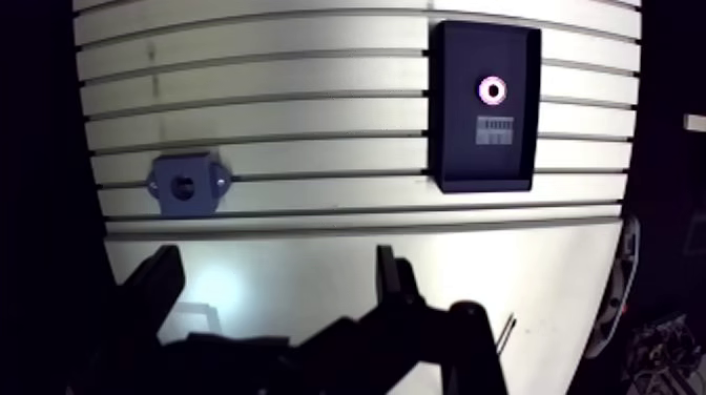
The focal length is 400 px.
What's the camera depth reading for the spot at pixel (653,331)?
70.8 inches
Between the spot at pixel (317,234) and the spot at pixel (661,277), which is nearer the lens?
The spot at pixel (317,234)
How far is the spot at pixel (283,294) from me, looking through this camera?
21.8 inches
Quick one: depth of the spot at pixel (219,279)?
21.4 inches
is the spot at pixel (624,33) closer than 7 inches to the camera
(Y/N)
N
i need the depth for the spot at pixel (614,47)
17.4 inches
